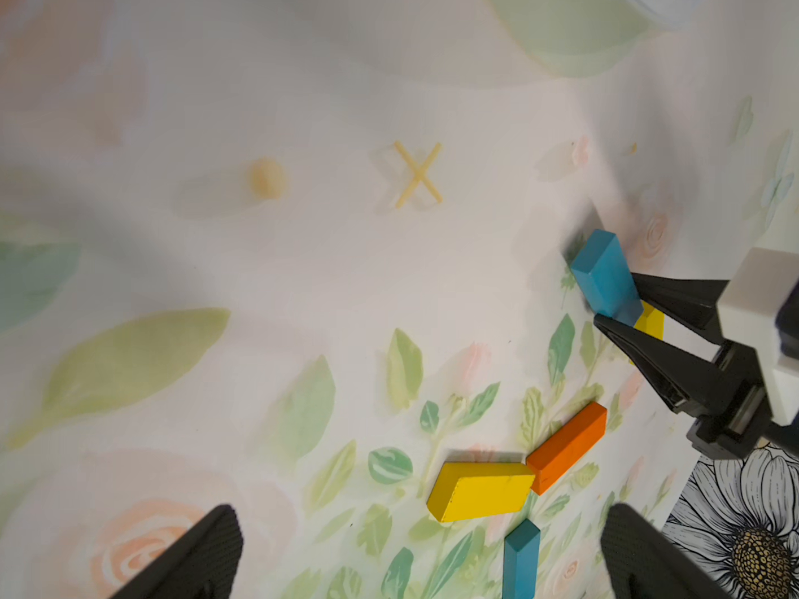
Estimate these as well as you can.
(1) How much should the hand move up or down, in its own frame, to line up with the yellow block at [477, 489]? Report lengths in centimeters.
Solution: 11.1 centimeters down
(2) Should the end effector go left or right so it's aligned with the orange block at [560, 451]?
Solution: right
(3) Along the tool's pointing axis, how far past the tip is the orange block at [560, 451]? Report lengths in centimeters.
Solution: 15.1 centimeters
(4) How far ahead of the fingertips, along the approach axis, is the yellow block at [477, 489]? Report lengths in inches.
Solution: 4.0 inches
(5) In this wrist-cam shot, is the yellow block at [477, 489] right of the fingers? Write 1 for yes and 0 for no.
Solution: 1
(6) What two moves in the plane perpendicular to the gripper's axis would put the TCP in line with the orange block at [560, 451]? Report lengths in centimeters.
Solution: 10.2 centimeters to the right; 13.1 centimeters down
